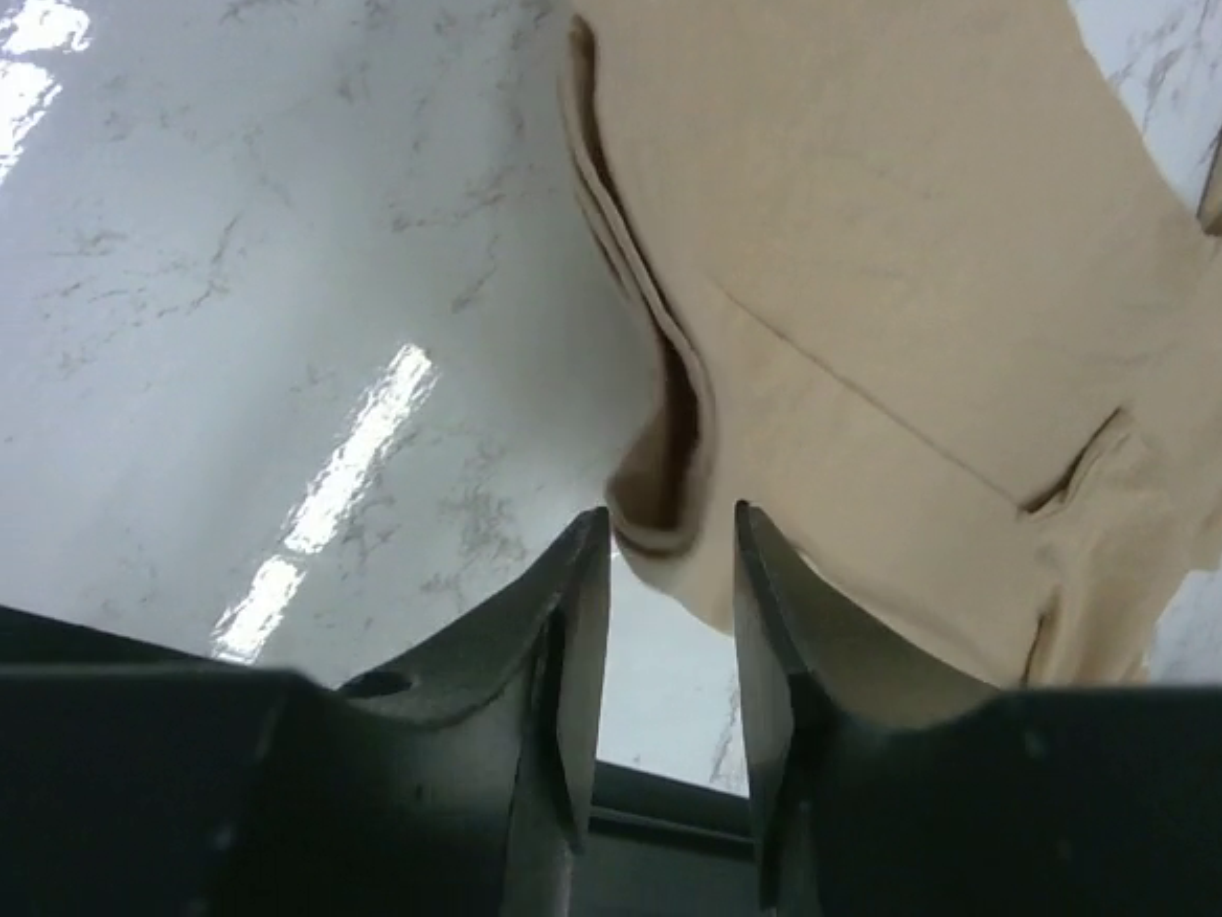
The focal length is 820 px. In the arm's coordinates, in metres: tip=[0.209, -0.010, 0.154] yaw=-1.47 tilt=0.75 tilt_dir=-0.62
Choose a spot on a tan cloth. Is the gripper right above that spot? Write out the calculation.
Tan cloth: at (928, 294)
Where the gripper would land: (437, 350)
Error right in the image ≈ 0.224 m
Error up in the image ≈ -0.005 m, after correcting for the viewing angle (in raw pixels, the point is above the landing spot)
Image right, in the arm's axes = (cos(yaw), sin(yaw)) = (cos(-1.47), sin(-1.47)) = (0.101, -0.995)
Image up, in the arm's axes = (-sin(yaw), cos(yaw)) = (0.995, 0.101)
Move = error right × image right + error up × image up = 0.224 × (0.101, -0.995) + (-0.005) × (0.995, 0.101) = (0.018, -0.223) m
New position = tip + move = (0.209, -0.010) + (0.018, -0.223) = (0.227, -0.233) m
Distance to move = √(0.018² + (-0.223)²) = 0.224 m
Lined up (within 0.02 m)? 0.224 ≥ 0.02, so no
